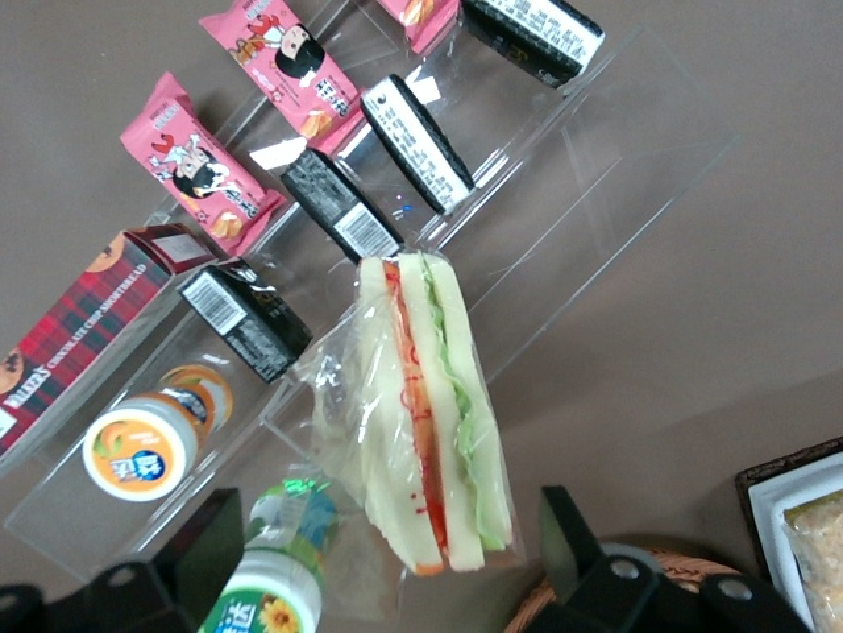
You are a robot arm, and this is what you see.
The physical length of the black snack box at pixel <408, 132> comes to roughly 7.3 cm.
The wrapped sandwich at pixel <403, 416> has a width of 7.8 cm.
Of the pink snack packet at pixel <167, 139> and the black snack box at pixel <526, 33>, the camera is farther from the pink snack packet.
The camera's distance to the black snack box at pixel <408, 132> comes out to 26.3 cm.
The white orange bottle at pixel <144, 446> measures 4.9 cm across.
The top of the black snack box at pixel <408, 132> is 14.4 cm above the work surface.
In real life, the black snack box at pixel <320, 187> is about 6.8 cm long.
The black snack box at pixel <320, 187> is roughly 2.8 cm across.
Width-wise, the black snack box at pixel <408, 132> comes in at 3.0 cm.
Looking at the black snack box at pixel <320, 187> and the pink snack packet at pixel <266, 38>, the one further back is the pink snack packet.
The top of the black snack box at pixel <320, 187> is 14.6 cm above the work surface.
